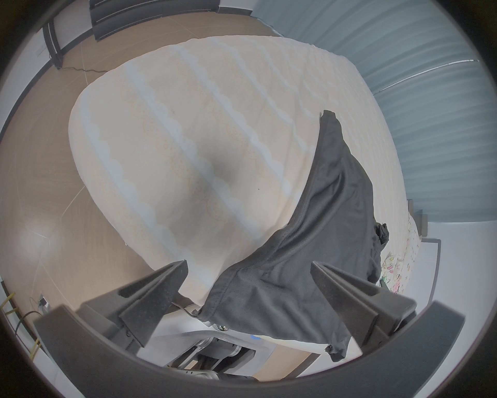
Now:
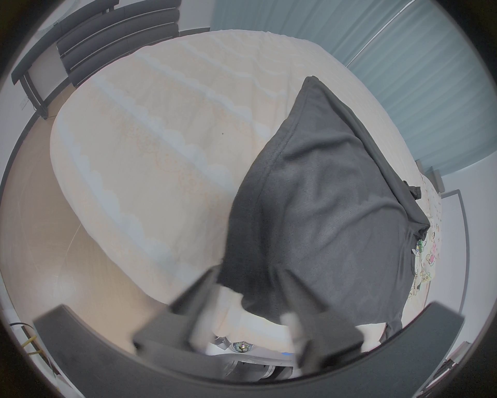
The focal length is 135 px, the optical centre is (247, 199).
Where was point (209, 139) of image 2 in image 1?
[249, 194]
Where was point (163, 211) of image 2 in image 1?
[210, 248]
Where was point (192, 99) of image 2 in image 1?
[238, 144]
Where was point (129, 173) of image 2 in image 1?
[183, 216]
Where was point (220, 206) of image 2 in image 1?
[248, 248]
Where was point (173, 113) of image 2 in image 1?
[221, 160]
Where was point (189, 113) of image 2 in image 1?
[235, 163]
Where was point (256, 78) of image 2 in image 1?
[295, 122]
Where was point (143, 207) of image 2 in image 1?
[194, 244]
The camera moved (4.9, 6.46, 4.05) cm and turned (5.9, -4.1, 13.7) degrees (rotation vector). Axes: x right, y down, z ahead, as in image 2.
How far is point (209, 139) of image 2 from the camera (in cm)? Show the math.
Same point in image 1: (249, 194)
Lens distortion: small
With the camera's turn undone = (249, 194) rotated by (-5.9, 4.1, -13.7) degrees = (259, 206)
Parallax in y = 206 − 139 = 67 px
Pixels from centre = 206 − 199 = 7 px
Depth = (focal length × move down − pixels from centre × move ahead) ÷ parallax = (135 × 6.46 − 7 × 4.05) ÷ 67 = (872.1 − 28.35) ÷ 67 = 843.75 ÷ 67 = 12.6 cm
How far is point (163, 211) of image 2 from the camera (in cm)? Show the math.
Same point in image 1: (210, 248)
Lens distortion: too large to triangulate
Depth by eye ≈ 9.2 cm
